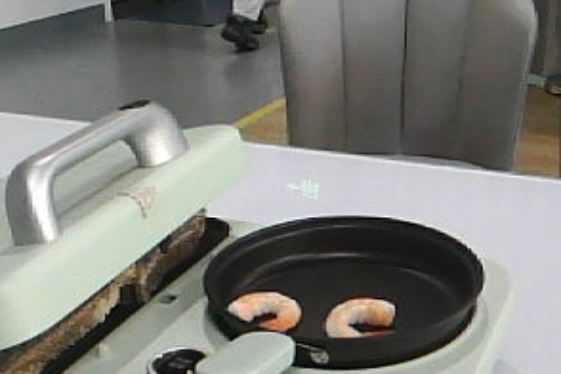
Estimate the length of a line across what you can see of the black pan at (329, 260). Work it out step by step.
Real span ≈ 15.6 cm
Edges: (207, 291), (477, 291)
Span in the image = 477 - 207 = 270 px
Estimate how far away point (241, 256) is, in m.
0.582
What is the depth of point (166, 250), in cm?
59.3
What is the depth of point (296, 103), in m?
1.810
